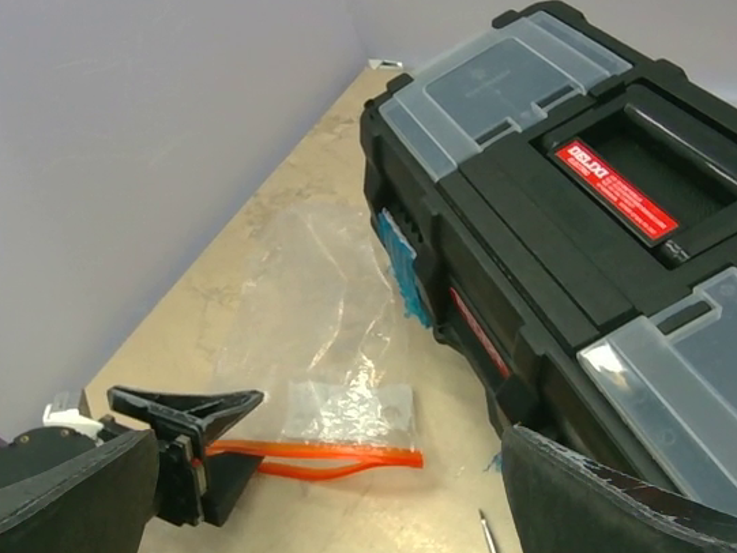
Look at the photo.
The camera sees pixel (383, 379) at a depth of 55.2 centimeters.
The distance from the camera to pixel (48, 397) exceeds that to pixel (715, 17) by 12.5 centimeters.
Looking through the camera, pixel (297, 130) is about 85.5 centimeters away.
Seen from the camera, pixel (274, 540) lies at a depth of 49.4 centimeters.
In this image, the depth of pixel (274, 541) is roughly 49.3 centimeters.
